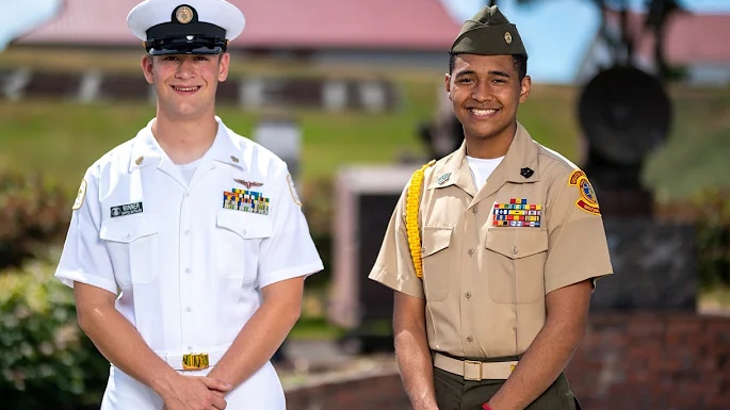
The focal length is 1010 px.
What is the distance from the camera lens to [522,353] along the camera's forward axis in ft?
9.40

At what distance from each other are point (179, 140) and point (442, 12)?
111ft

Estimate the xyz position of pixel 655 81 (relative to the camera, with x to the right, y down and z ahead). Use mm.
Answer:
(2330, -990, 8109)

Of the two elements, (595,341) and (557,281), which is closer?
(557,281)

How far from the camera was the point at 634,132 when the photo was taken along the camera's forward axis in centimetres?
822

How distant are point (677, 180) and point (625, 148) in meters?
16.0

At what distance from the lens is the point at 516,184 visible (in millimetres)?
2937

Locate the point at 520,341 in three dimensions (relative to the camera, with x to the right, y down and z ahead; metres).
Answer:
(0.44, 0.38, 2.85)

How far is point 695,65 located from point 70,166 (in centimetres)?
2149

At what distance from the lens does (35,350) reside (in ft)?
20.9

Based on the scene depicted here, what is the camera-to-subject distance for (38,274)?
7460mm

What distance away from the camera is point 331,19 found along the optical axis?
34.7m

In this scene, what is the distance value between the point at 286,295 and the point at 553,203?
83 centimetres

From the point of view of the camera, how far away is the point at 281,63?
104 ft

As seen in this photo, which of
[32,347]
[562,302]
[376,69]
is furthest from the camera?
[376,69]

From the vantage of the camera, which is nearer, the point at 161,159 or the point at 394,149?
the point at 161,159

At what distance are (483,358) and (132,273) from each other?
3.44 ft

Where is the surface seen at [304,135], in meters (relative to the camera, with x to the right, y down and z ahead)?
(-1.58, -1.80, 26.19)

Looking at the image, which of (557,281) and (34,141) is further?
(34,141)

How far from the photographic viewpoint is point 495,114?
292cm

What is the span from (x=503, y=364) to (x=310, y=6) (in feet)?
109

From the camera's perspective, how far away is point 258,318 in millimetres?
2953

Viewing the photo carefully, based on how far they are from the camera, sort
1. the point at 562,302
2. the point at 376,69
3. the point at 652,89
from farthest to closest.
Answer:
the point at 376,69 → the point at 652,89 → the point at 562,302
